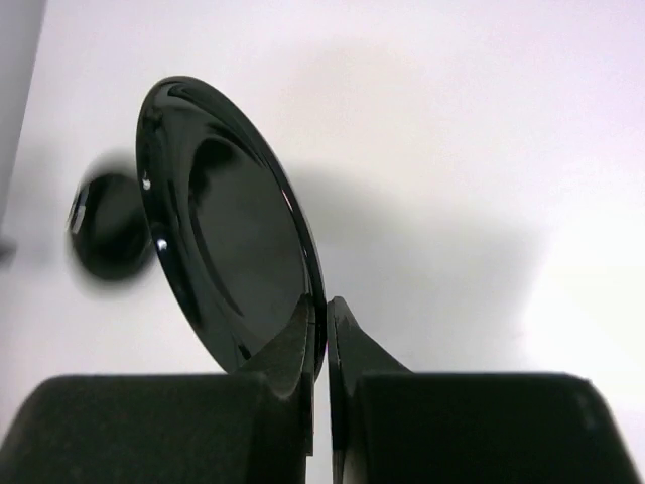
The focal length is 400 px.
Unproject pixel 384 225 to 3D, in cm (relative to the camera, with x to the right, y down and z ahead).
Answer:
(4.3, -1.7, 31.0)

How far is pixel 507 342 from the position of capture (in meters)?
0.266

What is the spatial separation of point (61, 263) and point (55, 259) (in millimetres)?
14

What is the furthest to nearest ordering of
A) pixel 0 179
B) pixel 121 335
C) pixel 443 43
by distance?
1. pixel 0 179
2. pixel 121 335
3. pixel 443 43

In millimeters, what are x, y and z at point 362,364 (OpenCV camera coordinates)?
(7, 25, 84)

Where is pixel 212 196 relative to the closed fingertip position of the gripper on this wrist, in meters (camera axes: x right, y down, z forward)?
(-0.053, -0.045, 0.037)

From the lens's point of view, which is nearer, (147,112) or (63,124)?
(147,112)

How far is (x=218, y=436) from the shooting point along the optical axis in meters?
0.031

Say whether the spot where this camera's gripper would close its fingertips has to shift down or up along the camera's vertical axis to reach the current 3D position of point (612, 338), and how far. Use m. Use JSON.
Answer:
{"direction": "down", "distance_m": 0.034}

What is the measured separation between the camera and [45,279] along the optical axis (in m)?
0.515

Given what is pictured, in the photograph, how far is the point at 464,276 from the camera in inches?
11.06

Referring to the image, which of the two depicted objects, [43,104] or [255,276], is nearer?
[255,276]

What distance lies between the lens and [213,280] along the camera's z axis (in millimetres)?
206

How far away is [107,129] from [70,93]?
97 millimetres

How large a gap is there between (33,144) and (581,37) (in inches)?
25.05

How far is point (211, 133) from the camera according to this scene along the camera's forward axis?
170mm

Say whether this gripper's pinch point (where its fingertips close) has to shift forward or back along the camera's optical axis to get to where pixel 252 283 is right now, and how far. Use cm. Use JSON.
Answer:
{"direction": "forward", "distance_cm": 3.6}

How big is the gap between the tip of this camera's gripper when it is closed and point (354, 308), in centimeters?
17.4

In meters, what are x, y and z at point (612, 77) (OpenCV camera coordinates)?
(0.176, -0.106, 0.244)

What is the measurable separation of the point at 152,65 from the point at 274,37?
6.44 inches

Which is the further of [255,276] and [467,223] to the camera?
[467,223]

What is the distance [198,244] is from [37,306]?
457 mm

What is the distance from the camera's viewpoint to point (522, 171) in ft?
0.872

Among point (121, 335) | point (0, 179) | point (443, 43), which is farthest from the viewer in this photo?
point (0, 179)

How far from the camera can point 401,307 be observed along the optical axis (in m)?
0.301

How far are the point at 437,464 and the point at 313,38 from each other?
1.214 feet

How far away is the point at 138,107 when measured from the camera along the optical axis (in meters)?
0.445
